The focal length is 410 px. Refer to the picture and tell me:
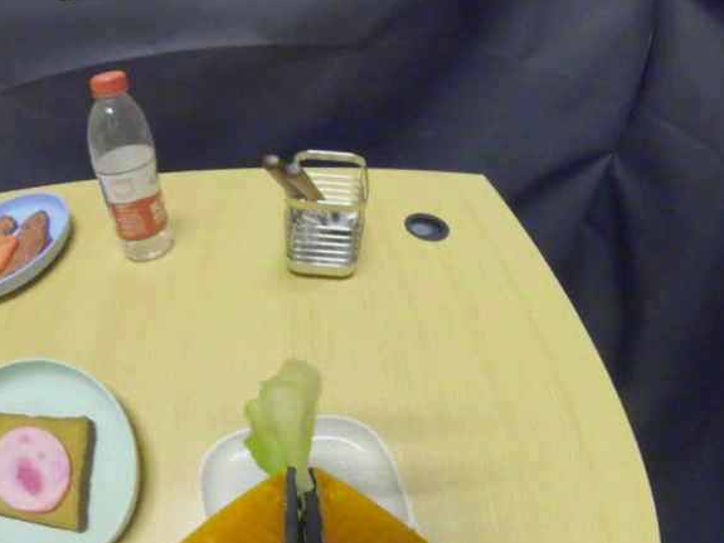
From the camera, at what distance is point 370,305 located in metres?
0.40

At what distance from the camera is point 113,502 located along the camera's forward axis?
19.6cm

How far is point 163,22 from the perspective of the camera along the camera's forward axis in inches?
18.14

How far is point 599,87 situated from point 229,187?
2.334 ft

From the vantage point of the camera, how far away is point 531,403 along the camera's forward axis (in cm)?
32.6

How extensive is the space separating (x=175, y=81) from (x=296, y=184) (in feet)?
1.47

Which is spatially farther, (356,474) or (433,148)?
(433,148)

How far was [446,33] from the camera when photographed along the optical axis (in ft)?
1.84

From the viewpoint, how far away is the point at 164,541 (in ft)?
0.63

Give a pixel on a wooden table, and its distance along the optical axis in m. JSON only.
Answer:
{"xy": [447, 364], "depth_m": 0.353}

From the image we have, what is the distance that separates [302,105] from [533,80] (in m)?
0.42

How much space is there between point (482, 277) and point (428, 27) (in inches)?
19.01

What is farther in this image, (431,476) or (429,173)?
(429,173)

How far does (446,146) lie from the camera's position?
28.87 inches

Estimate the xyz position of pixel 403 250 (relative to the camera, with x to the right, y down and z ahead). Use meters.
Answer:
(0.049, -0.029, 0.472)

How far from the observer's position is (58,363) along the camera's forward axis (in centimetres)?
25.3

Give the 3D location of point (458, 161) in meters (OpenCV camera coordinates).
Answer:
(0.194, -0.246, 0.757)

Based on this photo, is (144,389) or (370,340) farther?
(370,340)
